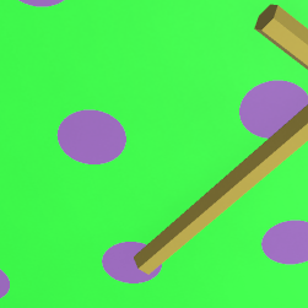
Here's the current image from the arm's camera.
Camera-to-spot at (157, 122) range in m? A rough figure will do. Format: JSON

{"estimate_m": 0.16}

Camera-to-hex key located at (277, 145) range in m? A rough figure will do. Format: JSON

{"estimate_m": 0.16}

Where along the depth axis is the spot at (274, 287), counting from the camera in m? A rough figure will do. Format: JSON

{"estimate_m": 0.19}

From this vantage point, how far off is the spot at (298, 58) in m? A rough figure will do. Format: JSON

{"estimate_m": 0.14}

Estimate the camera's range to the spot at (146, 188). (in m) A rough figure will do. Format: JSON

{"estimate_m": 0.17}

How distant is the hex key located at (277, 145) from the spot at (298, 58) in m? A rough figure will do. Format: JSON

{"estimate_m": 0.02}

Compute the depth of the spot at (292, 83) in camera coordinates. (in m) A rough figure will do. Format: JSON

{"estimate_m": 0.15}

